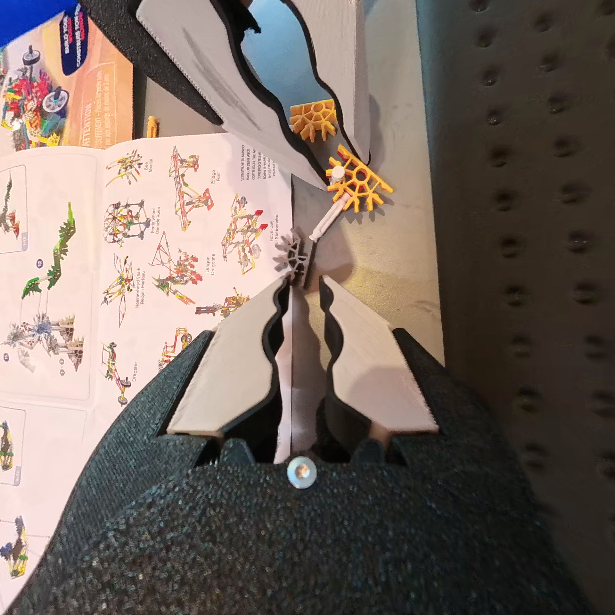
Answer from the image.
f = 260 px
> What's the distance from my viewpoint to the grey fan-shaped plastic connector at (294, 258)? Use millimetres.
156 mm
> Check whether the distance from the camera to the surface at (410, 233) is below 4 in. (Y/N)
N
